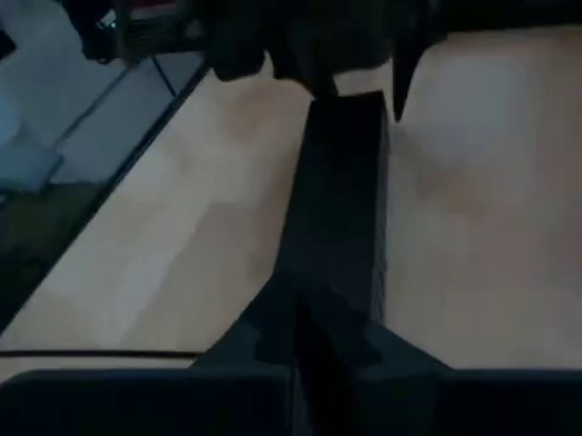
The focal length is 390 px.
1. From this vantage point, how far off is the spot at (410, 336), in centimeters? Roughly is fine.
It's 22 cm away.
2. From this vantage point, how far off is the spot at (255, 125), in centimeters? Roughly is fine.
It's 37 cm away.
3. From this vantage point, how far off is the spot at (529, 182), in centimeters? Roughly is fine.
It's 26 cm away.
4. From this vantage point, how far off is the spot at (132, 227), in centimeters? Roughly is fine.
It's 34 cm away.
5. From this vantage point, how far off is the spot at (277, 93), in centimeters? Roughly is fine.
It's 40 cm away.
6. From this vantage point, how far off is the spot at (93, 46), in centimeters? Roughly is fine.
It's 59 cm away.
